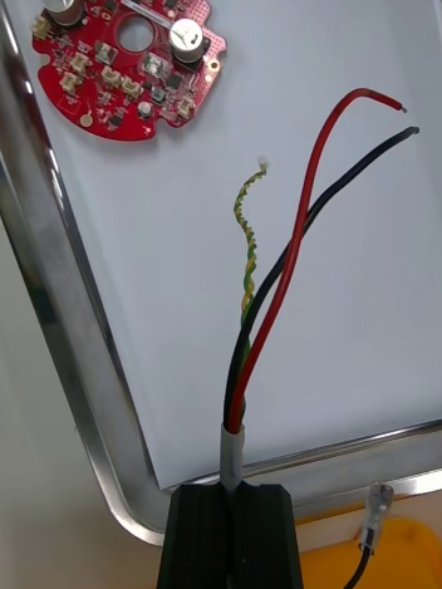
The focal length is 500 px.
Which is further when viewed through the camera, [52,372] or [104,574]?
[104,574]

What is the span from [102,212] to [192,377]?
103mm

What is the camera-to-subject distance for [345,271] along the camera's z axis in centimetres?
26.2

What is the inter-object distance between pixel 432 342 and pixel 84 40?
23.8cm

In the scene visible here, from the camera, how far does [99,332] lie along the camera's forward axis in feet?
0.896

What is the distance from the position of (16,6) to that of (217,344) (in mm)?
206

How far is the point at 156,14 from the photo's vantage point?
0.236 metres

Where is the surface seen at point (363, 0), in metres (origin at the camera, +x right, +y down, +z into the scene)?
(0.070, -0.145, 0.232)

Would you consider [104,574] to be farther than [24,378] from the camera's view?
Yes

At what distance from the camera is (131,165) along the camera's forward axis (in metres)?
0.258

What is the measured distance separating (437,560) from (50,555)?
227mm

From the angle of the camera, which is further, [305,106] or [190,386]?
[190,386]

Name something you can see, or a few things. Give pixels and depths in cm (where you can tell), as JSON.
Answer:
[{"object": "metal terminal", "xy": [369, 518]}, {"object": "metal tray", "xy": [18, 234], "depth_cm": 24.1}, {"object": "round red circuit board", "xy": [127, 53], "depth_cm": 23.8}]

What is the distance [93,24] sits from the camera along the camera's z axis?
23.6 centimetres

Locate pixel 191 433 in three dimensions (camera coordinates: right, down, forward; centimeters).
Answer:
(-1.7, 7.9, 28.8)

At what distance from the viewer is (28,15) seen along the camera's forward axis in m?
0.245

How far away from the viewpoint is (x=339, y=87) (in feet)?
0.794

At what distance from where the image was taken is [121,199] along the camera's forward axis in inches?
10.35
